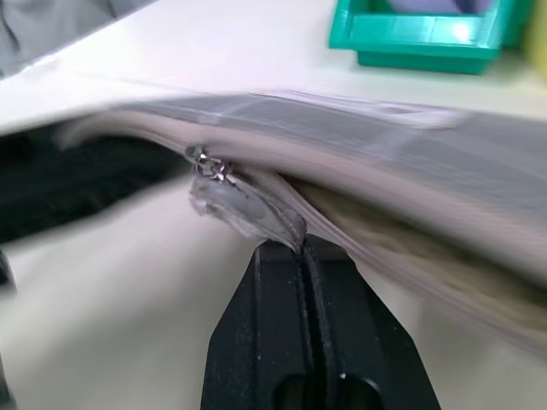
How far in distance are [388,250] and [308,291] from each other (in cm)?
1.8

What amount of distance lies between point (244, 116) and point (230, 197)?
22 mm

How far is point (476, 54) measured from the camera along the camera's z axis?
0.924 feet

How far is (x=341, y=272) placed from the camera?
0.238 ft

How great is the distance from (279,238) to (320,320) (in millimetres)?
24

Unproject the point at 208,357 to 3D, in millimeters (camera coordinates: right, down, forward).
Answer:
(-10, 23, 61)

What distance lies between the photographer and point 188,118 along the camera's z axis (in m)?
0.10

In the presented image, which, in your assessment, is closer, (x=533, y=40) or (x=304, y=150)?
(x=304, y=150)

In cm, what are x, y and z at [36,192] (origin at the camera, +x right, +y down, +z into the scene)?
(-7.1, -0.4, 11.9)

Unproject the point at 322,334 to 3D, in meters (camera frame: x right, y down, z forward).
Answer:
(0.008, 0.020, 0.063)

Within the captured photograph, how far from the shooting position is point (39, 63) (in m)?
0.60

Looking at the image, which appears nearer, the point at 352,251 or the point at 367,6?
the point at 352,251

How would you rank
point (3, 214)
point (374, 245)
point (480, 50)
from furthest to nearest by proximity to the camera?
point (480, 50)
point (3, 214)
point (374, 245)

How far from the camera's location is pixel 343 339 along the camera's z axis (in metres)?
0.06

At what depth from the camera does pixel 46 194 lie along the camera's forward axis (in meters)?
0.12

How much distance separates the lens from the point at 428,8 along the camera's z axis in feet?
1.04

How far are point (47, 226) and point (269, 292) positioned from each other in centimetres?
9.3

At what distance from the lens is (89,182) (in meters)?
0.12

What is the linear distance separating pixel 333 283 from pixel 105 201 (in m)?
0.09

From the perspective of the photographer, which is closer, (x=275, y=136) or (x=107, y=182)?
(x=275, y=136)

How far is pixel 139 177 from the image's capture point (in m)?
0.13

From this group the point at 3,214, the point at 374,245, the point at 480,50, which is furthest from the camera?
the point at 480,50
